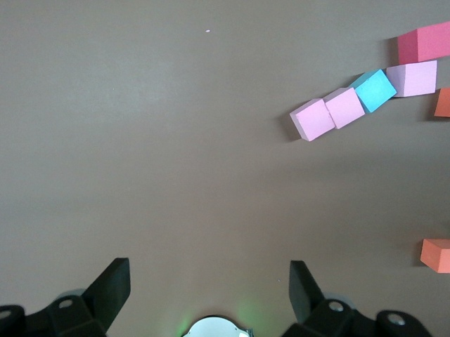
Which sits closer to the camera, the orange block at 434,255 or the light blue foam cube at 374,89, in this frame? light blue foam cube
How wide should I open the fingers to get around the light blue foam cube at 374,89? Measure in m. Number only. 0.064
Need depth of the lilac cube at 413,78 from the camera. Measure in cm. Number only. 52.0
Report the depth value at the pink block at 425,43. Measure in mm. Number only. 507
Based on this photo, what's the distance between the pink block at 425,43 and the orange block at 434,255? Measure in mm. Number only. 459
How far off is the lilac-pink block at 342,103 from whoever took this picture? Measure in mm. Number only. 530
